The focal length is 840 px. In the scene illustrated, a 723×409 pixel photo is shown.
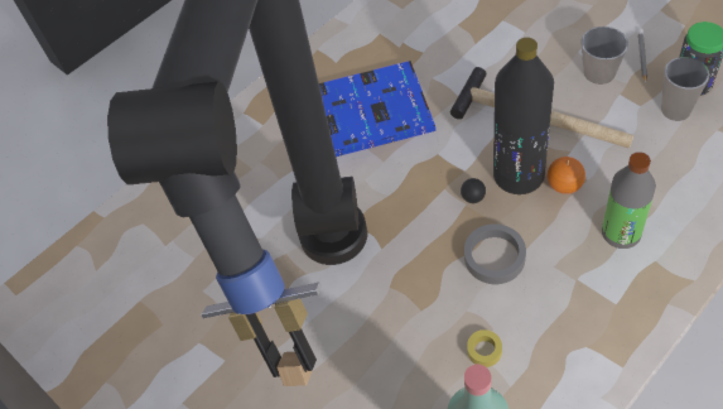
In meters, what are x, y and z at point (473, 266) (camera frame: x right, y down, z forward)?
(0.176, 0.098, 1.317)

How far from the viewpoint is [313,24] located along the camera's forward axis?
2764 millimetres

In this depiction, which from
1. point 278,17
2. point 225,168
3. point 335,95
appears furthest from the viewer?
point 335,95

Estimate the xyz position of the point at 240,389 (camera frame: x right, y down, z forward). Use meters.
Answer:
(-0.181, 0.277, 1.276)

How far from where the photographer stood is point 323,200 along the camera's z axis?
1.26 m

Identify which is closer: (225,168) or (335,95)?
(225,168)

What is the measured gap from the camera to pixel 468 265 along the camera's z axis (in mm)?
1325

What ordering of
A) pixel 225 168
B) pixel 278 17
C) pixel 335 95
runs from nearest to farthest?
pixel 225 168
pixel 278 17
pixel 335 95

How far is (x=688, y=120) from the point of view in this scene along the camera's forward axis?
1.46 meters

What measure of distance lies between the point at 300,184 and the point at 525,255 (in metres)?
0.37

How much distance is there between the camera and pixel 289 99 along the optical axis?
3.520 ft

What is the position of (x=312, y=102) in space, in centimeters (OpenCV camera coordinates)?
(-6.4, -13.2, 109.5)

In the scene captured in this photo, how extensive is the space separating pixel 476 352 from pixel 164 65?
675 mm

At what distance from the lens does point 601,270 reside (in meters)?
1.31

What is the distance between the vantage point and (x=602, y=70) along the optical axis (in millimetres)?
1484

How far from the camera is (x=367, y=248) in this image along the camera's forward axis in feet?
4.55

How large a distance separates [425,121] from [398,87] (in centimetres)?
9.9

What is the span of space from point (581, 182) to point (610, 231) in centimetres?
10.1

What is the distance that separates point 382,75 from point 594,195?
0.46 metres

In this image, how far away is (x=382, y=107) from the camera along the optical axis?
153.2cm

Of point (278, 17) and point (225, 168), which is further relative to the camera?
point (278, 17)

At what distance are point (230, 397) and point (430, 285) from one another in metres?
0.35
